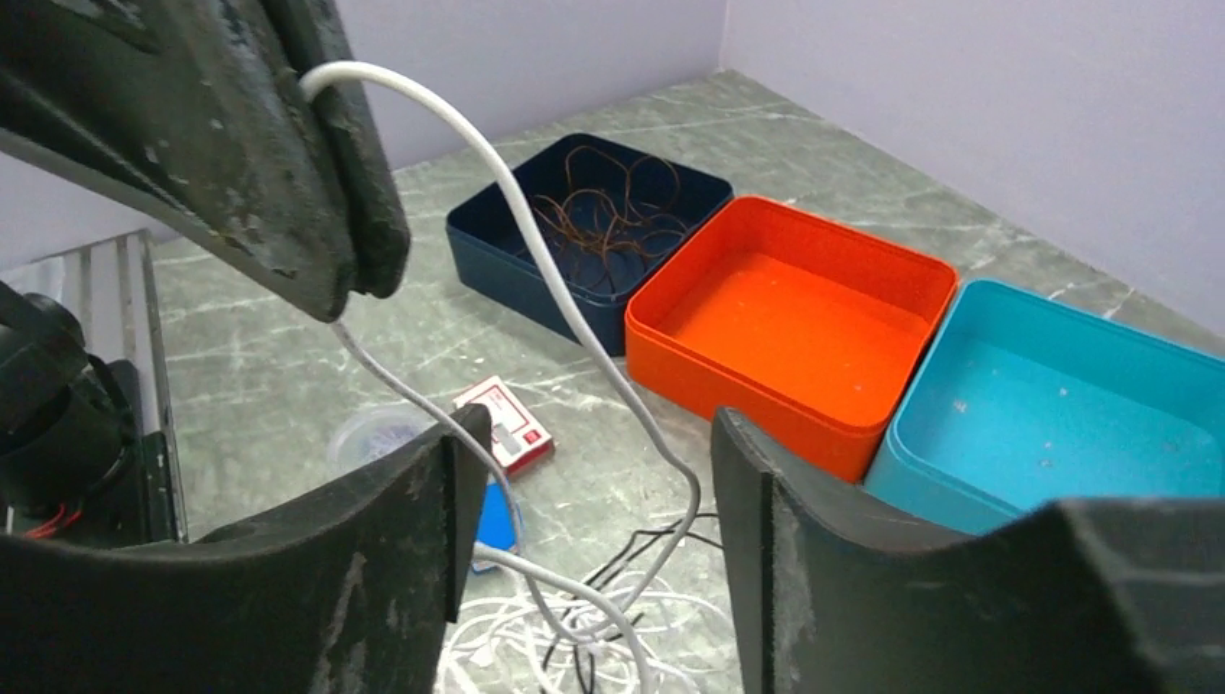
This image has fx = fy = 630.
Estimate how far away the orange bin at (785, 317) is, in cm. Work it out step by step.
Actual span ≈ 19.8 cm
Edges: (662, 268), (909, 377)
Span in pixels = √((909 - 662)² + (377 - 268)²) = 270 px
Depth = focal length × actual span / span in pixels = 630 × 19.8 / 270 = 46.2 cm
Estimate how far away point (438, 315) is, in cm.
51.5
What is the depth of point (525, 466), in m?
0.411
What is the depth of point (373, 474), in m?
0.099
